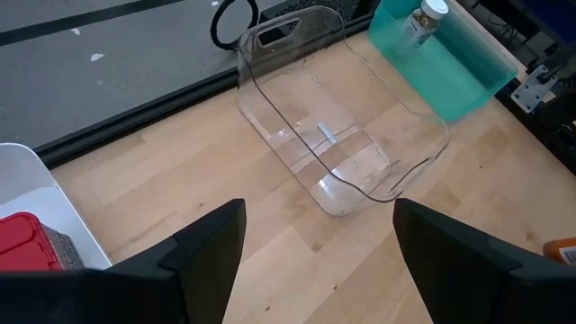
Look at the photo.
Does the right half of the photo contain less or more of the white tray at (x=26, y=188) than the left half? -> less
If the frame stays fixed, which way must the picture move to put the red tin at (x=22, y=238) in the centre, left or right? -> right
